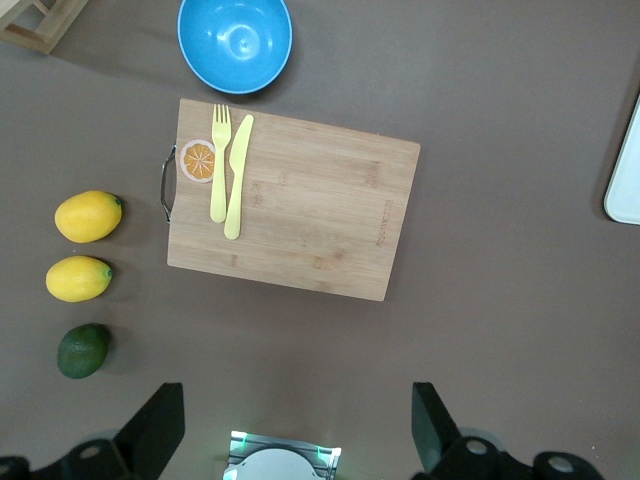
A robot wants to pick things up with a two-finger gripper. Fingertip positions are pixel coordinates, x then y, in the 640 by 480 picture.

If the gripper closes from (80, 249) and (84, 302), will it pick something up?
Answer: Yes

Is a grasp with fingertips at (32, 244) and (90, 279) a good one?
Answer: No

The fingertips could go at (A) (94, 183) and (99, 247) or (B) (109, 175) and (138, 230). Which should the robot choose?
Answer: A

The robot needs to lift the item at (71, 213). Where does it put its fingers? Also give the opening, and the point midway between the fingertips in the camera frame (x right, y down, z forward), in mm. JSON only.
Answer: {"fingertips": [[78, 186], [106, 244]], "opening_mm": 84, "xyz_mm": [-313, -39, 523]}

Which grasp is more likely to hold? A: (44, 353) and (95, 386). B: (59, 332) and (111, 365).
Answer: B

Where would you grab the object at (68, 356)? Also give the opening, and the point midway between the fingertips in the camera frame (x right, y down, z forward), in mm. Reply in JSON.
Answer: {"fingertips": [[62, 328], [109, 368]], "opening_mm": 90, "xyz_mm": [-355, 156, 575]}

